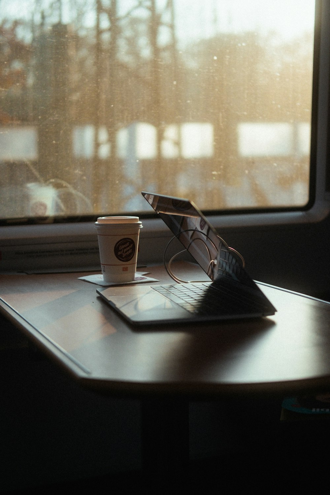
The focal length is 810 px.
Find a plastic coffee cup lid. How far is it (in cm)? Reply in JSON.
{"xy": [117, 219], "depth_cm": 158.7}
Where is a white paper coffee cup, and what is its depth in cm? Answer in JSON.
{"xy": [118, 247], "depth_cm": 157.9}
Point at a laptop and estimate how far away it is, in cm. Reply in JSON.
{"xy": [197, 294], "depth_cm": 143.4}
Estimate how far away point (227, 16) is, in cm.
215.5
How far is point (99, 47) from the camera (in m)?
2.053
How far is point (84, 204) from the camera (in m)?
2.094
